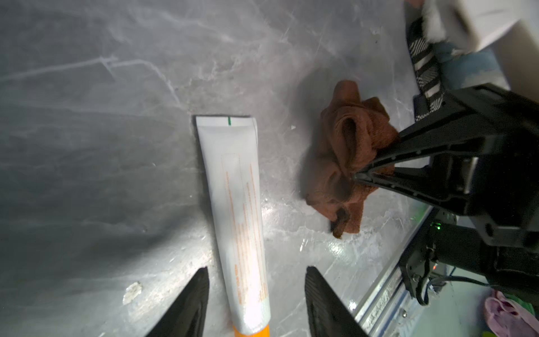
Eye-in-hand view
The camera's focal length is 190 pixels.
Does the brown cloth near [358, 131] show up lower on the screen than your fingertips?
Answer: no
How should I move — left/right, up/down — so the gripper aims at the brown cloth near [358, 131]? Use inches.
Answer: right: 2.7; up: 1.9
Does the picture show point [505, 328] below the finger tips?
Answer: yes
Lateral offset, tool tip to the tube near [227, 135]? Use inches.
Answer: left: 1.1
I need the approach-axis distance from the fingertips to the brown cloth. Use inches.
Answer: 2.8
